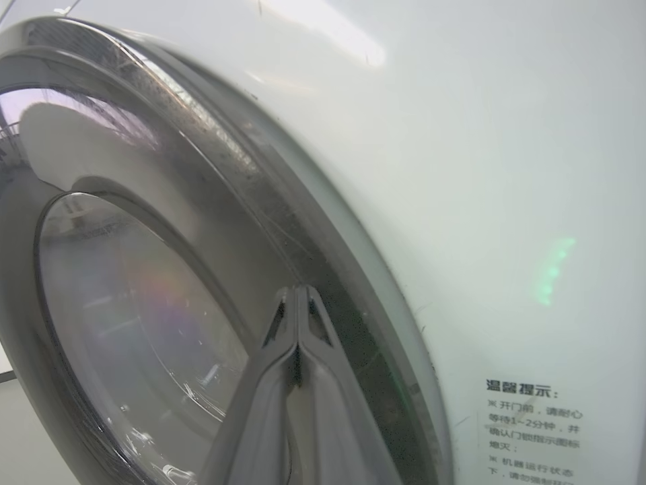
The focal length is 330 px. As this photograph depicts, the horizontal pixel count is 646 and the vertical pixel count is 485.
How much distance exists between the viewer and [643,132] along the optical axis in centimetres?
10.0

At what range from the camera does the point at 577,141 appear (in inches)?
4.25

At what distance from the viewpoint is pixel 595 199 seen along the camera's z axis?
110mm

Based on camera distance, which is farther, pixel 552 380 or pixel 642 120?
pixel 552 380

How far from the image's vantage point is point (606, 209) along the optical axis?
10.9cm

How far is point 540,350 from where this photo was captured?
0.410 feet

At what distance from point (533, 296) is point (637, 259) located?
0.100 ft

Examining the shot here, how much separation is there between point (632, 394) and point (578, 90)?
0.337 ft

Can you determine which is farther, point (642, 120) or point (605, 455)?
point (605, 455)

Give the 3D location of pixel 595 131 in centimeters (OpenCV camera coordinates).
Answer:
(7.9, -3.2, 10.5)

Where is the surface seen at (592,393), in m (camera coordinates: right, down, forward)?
(0.097, 0.054, 0.123)

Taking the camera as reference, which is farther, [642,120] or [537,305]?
[537,305]

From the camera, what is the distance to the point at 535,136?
113 mm

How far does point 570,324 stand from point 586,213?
39mm

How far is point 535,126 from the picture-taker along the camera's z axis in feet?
0.367

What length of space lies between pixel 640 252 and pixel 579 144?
1.49 inches

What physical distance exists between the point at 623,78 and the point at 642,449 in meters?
0.126

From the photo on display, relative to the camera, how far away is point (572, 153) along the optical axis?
11.0 centimetres

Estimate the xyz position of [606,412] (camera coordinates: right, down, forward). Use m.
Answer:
(0.102, 0.061, 0.122)

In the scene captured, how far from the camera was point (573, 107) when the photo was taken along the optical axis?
4.15 inches
